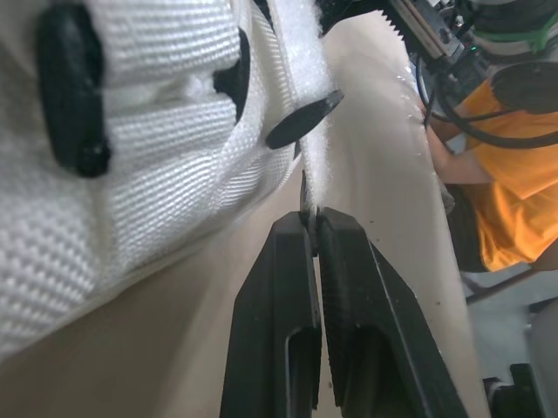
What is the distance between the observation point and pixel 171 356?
9.8 cm

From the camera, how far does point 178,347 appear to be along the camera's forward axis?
0.327 feet

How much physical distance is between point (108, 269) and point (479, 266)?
984 millimetres

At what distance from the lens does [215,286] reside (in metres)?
0.12

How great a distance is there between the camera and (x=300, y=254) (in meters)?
0.07

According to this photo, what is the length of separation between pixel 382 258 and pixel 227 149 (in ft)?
0.13

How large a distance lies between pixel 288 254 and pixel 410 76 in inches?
15.09

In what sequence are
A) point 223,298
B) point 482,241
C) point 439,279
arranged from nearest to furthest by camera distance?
point 223,298 < point 439,279 < point 482,241

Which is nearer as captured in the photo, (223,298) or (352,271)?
(352,271)

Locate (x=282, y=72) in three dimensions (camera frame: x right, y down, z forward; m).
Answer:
(0.000, -0.033, 0.084)

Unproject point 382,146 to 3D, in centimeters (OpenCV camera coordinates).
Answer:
(7.7, -4.7, 26.0)

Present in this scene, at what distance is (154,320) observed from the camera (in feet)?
0.33

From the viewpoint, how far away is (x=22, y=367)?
7.6cm

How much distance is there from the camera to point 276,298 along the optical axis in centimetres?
6.4

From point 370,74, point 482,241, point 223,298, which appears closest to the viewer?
point 223,298

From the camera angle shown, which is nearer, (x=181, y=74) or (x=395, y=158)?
(x=181, y=74)

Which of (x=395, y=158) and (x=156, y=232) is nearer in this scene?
(x=156, y=232)

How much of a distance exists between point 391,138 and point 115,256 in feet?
0.85

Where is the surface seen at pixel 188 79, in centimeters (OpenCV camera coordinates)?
(-1.6, -2.2, 5.9)

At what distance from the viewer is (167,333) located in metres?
0.10

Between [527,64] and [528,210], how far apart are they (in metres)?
0.70

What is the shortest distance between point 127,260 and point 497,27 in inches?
10.65

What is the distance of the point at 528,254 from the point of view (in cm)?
82.2
